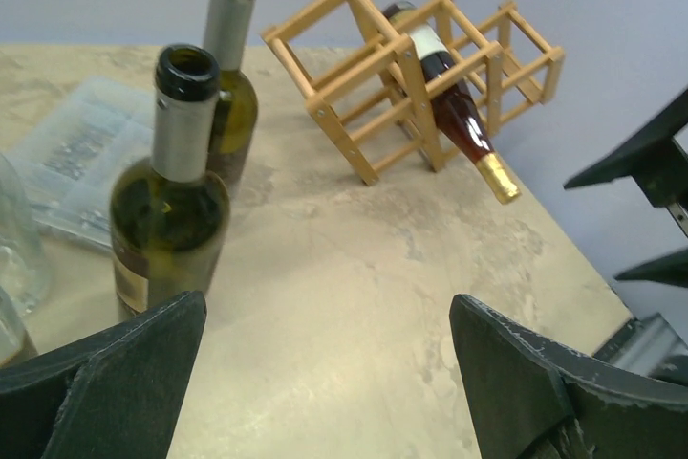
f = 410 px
[request] In what sideways direction, relative to this photo, does the wine rack located at column 385, row 59 have to be moved to line up with the gripper?
[reply] left
[request] Look at the wine rack located at column 385, row 59. Is the green wine bottle located at column 227, row 40 farther from the camera than that, or closer?
[reply] closer
[request] So, is the green wine bottle located at column 227, row 40 currently right of my fingers?
[reply] no
